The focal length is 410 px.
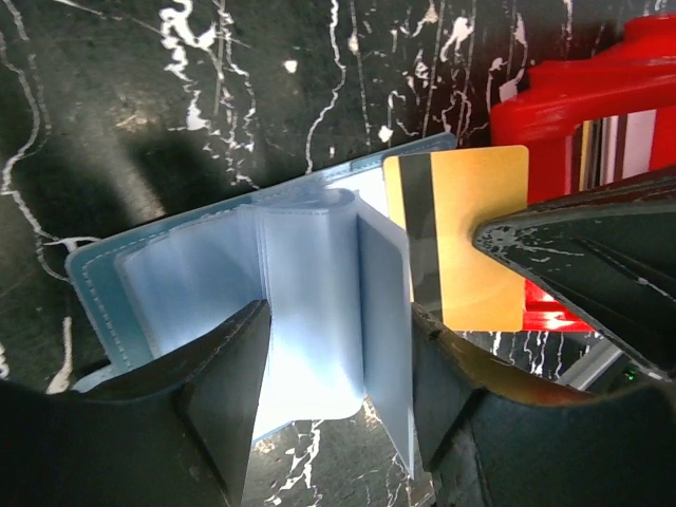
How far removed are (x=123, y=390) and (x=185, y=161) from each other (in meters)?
0.080

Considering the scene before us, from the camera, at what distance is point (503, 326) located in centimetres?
18.5

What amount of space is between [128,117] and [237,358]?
74mm

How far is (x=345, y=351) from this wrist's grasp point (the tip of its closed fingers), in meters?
0.016

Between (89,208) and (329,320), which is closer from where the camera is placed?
(89,208)

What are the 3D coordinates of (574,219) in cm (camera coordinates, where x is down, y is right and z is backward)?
(-1.3, 8.1, -14.2)

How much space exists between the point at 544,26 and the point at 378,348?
0.181 meters

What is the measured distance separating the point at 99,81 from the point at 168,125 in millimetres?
20

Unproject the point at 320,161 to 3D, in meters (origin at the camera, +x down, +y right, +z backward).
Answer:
(-0.036, -0.007, -0.155)

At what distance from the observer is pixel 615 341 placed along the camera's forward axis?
14.4 cm

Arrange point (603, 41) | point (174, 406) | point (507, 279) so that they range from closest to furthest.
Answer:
point (174, 406)
point (507, 279)
point (603, 41)

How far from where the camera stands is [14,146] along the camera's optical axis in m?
0.103

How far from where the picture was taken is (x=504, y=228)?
158 millimetres

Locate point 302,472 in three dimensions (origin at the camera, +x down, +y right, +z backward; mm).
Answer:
(109, -19, -207)

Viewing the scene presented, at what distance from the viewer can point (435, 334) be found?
10.9cm

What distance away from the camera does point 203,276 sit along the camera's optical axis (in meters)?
0.141

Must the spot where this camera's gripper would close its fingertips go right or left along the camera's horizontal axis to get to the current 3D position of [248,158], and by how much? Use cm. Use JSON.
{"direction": "left", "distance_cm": 2.9}

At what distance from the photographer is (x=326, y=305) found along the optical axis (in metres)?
0.144

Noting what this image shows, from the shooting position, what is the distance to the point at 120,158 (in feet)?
0.384

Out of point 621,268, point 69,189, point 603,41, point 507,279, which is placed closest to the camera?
point 69,189

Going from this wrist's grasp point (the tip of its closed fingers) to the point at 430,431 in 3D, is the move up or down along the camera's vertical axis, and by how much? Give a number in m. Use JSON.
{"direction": "down", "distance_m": 0.025}

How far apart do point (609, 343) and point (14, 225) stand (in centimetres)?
48.0

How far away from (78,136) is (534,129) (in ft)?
0.514

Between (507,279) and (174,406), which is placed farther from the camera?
(507,279)

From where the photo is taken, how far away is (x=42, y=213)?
0.364 ft

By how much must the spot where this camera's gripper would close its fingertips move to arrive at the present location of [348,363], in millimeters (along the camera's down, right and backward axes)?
(21, 5, -6)

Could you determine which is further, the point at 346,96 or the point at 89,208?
the point at 346,96
